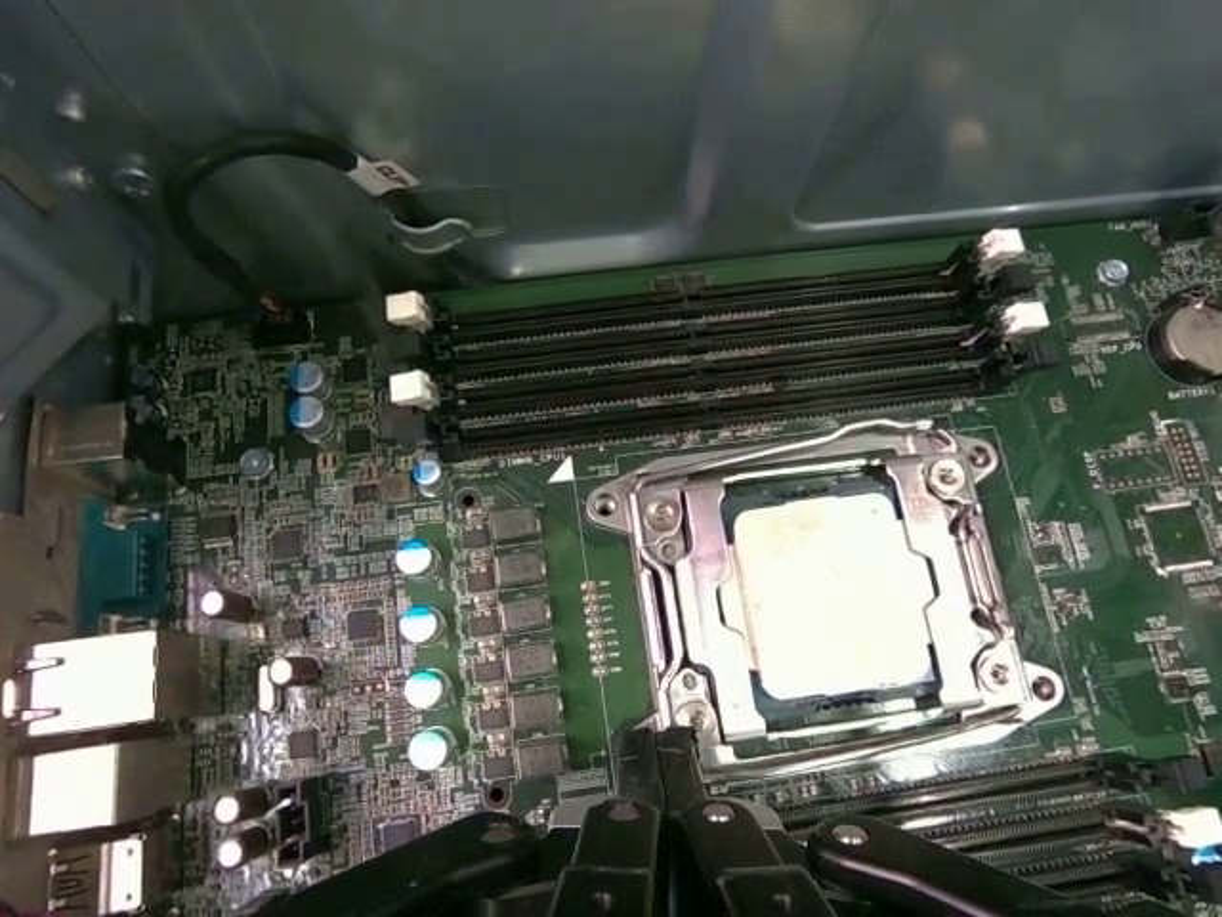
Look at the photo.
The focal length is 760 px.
**Question:** I'm curious, is the cpu narrower than 8.9 cm?
**Answer:** Yes.

**Question:** Which side of the image would the green motherboard at <249, 381> move toward on its way to the cpu, the left or the right?
**Answer:** Right.

**Question:** Which direction, right or left, would a robot push the green motherboard at <249, 381> to get it to the socket?
**Answer:** Right.

**Question:** If the green motherboard at <249, 381> were slid to the socket, which way would it move in the image, down or up?
**Answer:** Down.

